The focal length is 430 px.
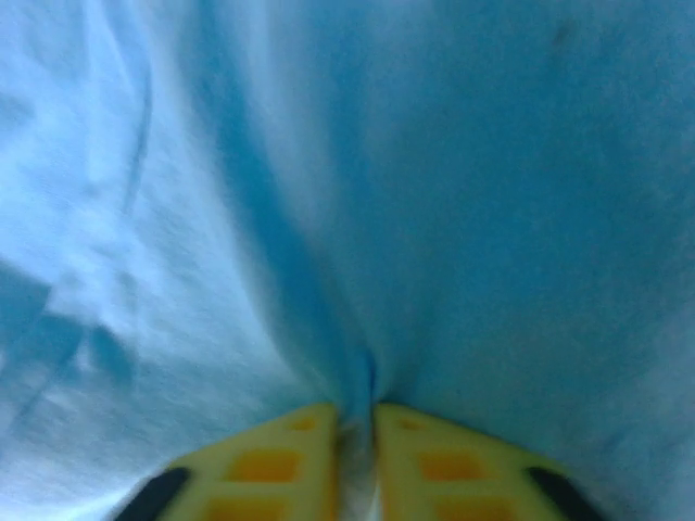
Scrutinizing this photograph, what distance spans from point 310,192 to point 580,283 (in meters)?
0.059

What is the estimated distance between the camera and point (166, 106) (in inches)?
3.54

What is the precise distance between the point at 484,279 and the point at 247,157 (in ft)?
0.189

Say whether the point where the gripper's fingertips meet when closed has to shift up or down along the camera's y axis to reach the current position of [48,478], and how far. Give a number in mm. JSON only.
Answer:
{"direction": "down", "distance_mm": 19}

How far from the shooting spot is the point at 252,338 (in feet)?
0.321

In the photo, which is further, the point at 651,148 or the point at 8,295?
the point at 8,295

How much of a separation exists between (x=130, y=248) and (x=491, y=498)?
87 millimetres

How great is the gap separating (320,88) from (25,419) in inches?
4.25

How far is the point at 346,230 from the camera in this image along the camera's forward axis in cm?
9.2

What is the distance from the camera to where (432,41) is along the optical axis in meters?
0.082

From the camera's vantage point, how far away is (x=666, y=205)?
0.270 feet

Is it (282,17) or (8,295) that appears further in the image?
(8,295)

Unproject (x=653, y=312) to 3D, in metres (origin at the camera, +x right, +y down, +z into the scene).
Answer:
(0.062, 0.010, 0.086)

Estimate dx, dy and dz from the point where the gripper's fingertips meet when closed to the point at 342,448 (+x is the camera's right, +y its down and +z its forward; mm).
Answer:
(-3, 4, -5)

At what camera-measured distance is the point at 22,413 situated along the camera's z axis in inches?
4.14

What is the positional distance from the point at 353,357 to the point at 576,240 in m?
0.052

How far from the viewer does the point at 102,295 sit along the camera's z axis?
10.0 cm

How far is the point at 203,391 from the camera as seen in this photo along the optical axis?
0.100 metres

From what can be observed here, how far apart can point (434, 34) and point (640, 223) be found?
5.5cm

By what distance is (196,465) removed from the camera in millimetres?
64

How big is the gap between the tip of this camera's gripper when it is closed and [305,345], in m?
0.020

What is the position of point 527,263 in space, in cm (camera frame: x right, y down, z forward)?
(3.7, 0.0, 8.8)

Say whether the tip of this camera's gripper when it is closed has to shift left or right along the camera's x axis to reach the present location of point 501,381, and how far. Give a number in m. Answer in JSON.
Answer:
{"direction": "right", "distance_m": 0.032}

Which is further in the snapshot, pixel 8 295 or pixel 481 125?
pixel 8 295

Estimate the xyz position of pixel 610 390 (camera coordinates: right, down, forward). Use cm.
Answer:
(5.6, 2.7, 9.0)
